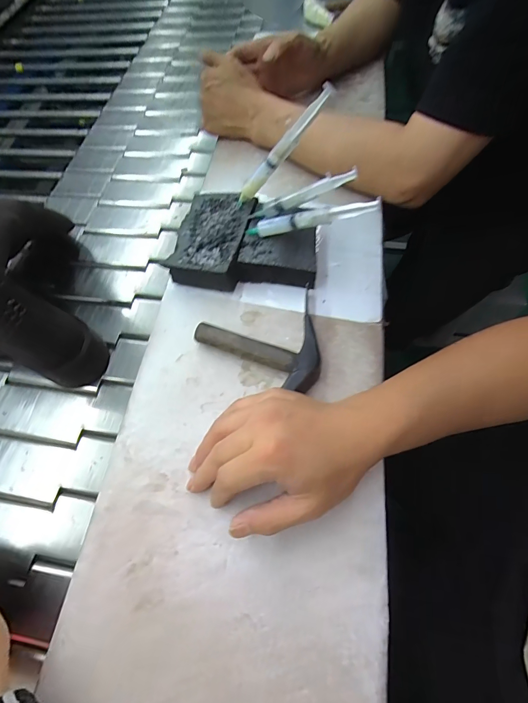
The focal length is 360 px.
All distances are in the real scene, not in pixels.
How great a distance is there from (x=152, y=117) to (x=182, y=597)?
2.663 feet

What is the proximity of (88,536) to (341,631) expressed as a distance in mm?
218

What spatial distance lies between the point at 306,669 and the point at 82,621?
0.175 meters

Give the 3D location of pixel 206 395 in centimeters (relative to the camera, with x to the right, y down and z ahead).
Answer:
(-5.8, 4.5, 36.0)

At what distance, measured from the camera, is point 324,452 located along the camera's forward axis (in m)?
0.258

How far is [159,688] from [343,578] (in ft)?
0.507

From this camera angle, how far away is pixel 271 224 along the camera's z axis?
1.306ft

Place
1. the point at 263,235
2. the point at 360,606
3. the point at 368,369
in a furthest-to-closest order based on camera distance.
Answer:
the point at 263,235 > the point at 368,369 > the point at 360,606

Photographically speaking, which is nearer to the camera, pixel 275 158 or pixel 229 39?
pixel 275 158

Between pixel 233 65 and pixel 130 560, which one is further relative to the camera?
pixel 233 65

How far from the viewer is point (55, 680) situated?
0.863 feet

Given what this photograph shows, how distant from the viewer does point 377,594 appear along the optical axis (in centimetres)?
27.8

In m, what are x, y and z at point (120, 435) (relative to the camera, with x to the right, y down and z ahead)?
(-0.141, 0.082, 0.352)

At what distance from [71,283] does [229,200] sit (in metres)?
0.288

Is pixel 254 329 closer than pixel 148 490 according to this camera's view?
No

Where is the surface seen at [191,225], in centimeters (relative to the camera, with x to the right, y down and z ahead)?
(-8.7, -15.1, 42.9)

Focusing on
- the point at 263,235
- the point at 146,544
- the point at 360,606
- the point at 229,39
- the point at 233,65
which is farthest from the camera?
the point at 229,39

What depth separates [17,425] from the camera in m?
0.420

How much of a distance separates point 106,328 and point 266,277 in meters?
0.229

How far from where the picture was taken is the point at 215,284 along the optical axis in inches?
16.01

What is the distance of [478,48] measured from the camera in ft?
1.095

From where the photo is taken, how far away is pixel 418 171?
410 millimetres

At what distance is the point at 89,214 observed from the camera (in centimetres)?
58.6
